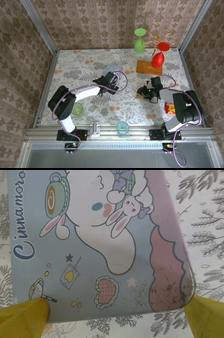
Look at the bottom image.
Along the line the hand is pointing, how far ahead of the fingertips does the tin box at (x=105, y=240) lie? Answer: ~1.7 centimetres.
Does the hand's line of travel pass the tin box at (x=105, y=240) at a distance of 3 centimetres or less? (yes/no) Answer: No.
